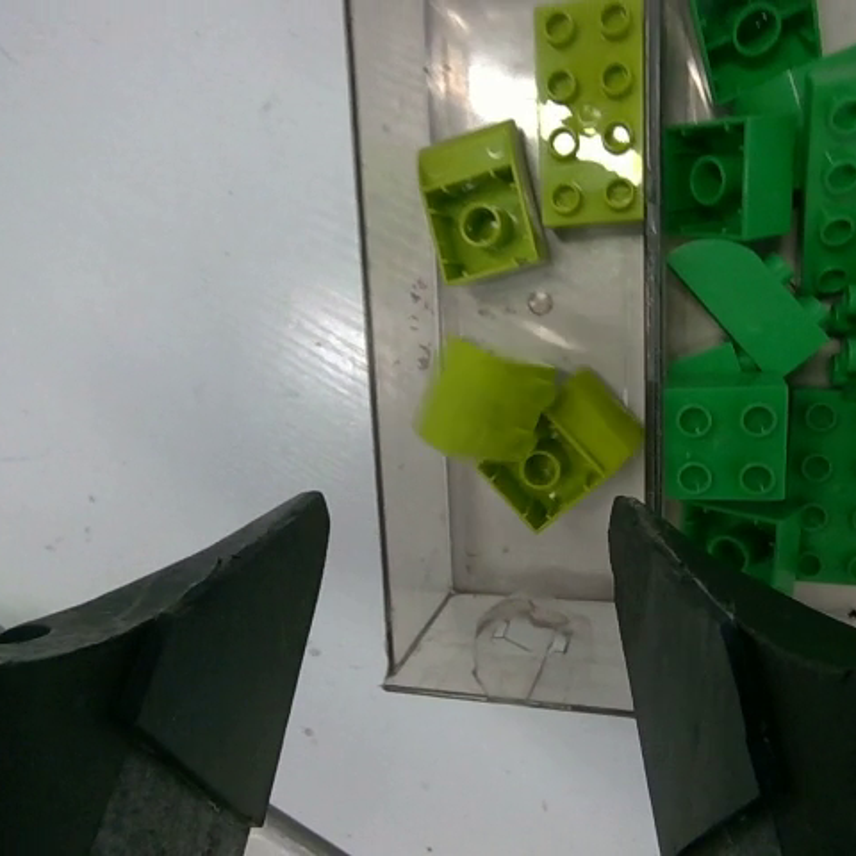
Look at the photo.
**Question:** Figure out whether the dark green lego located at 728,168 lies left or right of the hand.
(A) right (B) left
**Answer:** (A) right

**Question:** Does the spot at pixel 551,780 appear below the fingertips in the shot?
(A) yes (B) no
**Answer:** (A) yes

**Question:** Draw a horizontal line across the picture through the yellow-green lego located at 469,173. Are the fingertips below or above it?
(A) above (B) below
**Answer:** (B) below

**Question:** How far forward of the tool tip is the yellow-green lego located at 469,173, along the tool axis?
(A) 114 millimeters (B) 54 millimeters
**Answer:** (A) 114 millimeters

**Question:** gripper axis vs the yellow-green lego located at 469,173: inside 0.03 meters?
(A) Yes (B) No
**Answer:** (A) Yes

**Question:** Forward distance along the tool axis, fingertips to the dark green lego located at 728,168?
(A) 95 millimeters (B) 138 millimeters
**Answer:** (A) 95 millimeters

